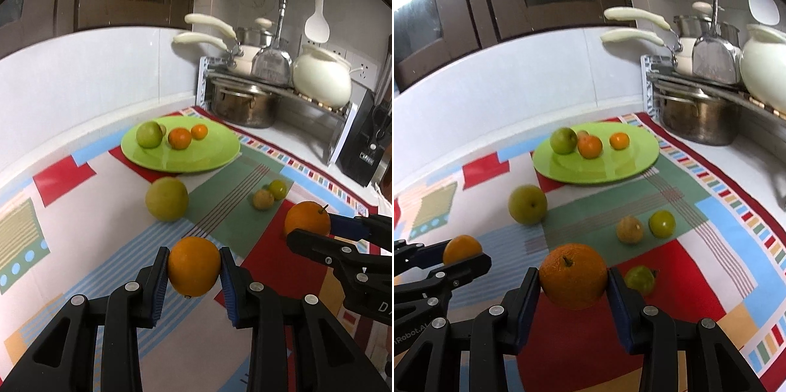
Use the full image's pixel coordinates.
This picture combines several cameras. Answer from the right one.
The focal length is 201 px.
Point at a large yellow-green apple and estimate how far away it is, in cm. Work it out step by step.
Position in the image: (528, 204)
Endpoints: (527, 184), (527, 225)
Apparent size = 225 − 184 = 41 px
Physical size ≈ 4.8 cm
Depth = focal length × physical size / apparent size = 201 × 4.8 / 41 = 23.5 cm
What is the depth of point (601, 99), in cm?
41.1
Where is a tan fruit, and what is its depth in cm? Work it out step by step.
Position in the image: (630, 230)
Endpoints: (630, 215), (630, 244)
Apparent size = 244 − 215 = 29 px
Physical size ≈ 2.9 cm
Depth = focal length × physical size / apparent size = 201 × 2.9 / 29 = 20.1 cm
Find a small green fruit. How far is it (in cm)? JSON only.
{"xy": [639, 280], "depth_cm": 15.2}
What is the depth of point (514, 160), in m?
0.386
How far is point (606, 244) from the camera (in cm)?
21.0
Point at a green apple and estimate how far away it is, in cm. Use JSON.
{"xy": [563, 141], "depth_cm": 32.7}
